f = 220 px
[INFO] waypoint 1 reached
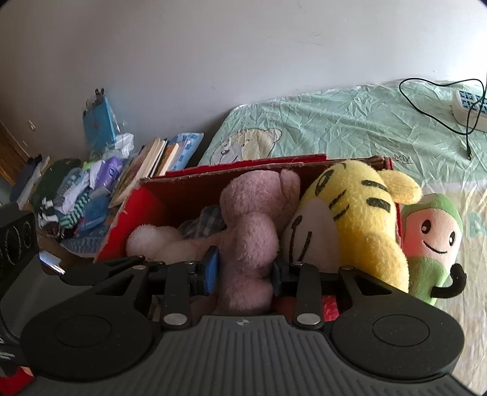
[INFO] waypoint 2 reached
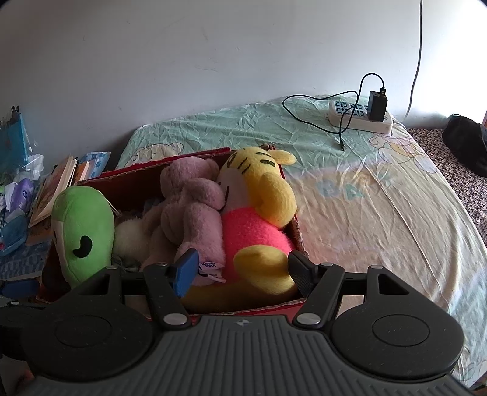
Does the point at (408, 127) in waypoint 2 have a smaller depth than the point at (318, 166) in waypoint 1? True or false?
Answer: False
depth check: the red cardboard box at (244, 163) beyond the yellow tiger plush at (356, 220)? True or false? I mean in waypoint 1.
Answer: True
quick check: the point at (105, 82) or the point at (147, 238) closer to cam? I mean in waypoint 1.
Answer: point at (147, 238)
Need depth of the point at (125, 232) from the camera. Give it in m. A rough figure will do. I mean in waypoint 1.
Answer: 0.27
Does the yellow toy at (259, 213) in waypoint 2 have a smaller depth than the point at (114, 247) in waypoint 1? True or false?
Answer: True
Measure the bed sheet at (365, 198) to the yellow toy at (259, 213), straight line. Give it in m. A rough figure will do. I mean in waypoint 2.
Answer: 0.26
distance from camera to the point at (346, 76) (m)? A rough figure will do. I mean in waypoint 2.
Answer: 0.58
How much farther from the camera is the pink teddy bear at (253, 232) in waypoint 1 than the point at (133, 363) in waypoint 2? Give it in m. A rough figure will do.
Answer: 0.09
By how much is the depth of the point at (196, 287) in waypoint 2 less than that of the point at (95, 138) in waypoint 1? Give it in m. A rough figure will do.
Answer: 0.57
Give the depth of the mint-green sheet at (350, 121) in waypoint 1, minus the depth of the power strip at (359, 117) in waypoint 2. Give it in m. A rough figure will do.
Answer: -0.10
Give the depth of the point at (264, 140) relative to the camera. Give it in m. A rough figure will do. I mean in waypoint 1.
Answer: 0.45
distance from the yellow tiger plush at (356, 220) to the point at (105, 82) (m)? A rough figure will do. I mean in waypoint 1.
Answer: 0.88
